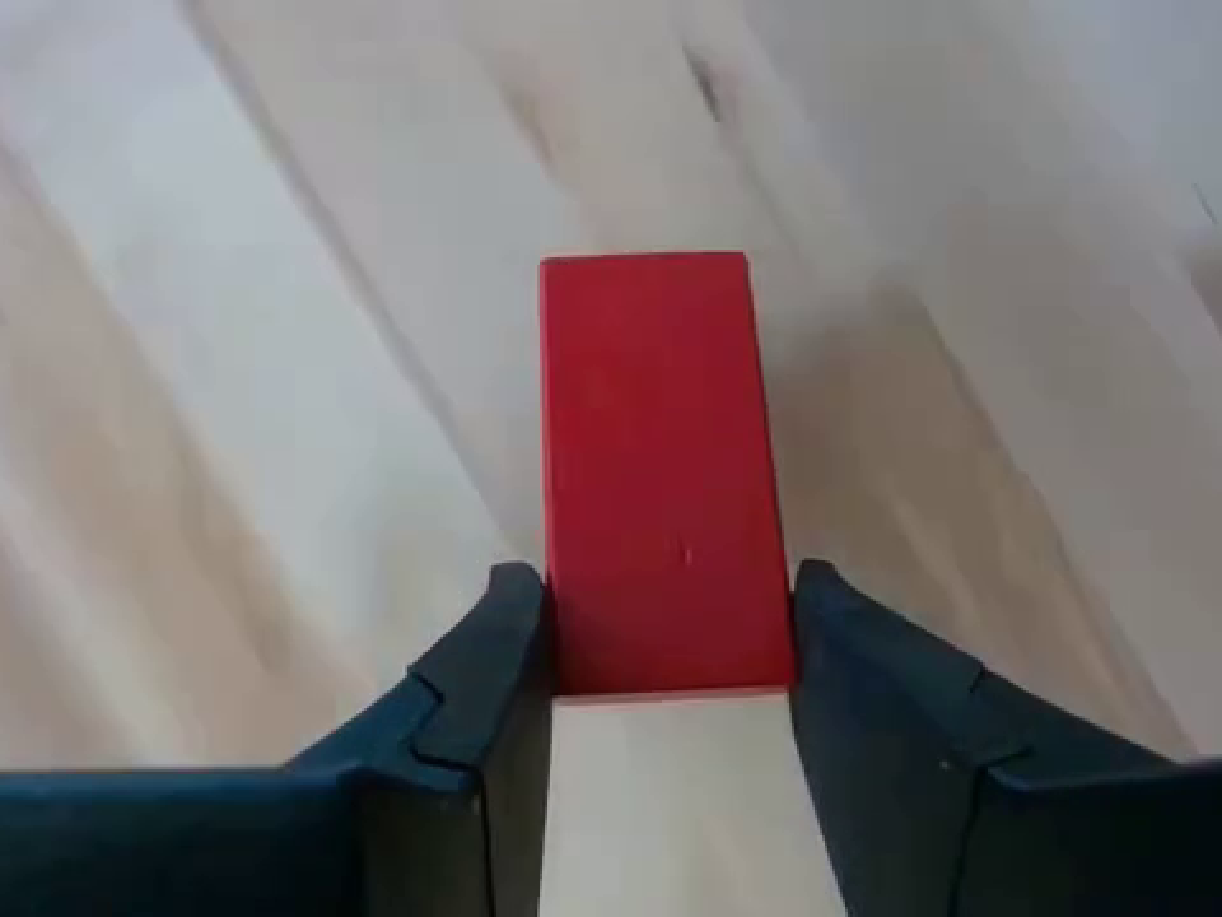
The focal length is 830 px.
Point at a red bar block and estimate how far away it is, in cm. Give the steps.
Position in the image: (668, 576)
Opposite edges: (654, 256), (674, 691)
Apparent size = sqrt((674 - 654)^2 + (691 - 256)^2) = 435 px
Physical size ≈ 5.8 cm
Distance = focal length * physical size / apparent size = 830 * 5.8 / 435 = 11.1 cm
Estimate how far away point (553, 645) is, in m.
0.10
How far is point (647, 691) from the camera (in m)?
0.10
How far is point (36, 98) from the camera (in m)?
0.16
